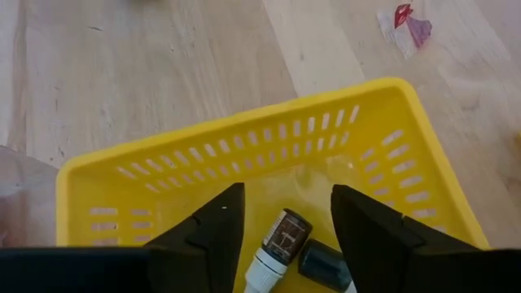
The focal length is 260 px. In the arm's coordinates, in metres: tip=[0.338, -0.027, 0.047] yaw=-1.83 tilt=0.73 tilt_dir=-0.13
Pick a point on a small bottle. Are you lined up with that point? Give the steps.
Small bottle: pixel (277, 239)
Spot straight below the gripper: (289, 208)
Gap right in the image: about -0.006 m
Gap up in the image: about -0.018 m
Image right, in the arm's axes = (cos(yaw), sin(yaw)) = (cos(-1.83), sin(-1.83)) = (-0.256, -0.967)
Image up, in the arm's axes = (-sin(yaw), cos(yaw)) = (0.967, -0.256)
Move = gap right * image right + gap up * image up = -0.006 * (-0.256, -0.967) + (-0.018) * (0.967, -0.256) = (-0.016, 0.010) m
Goal = tip + move = (0.338, -0.027) + (-0.016, 0.010) = (0.322, -0.017) m
Distance to move = sqrt((-0.016)^2 + 0.010^2) = 0.019 m
Lined up (within 0.02 m)? 0.019 < 0.02, so yes
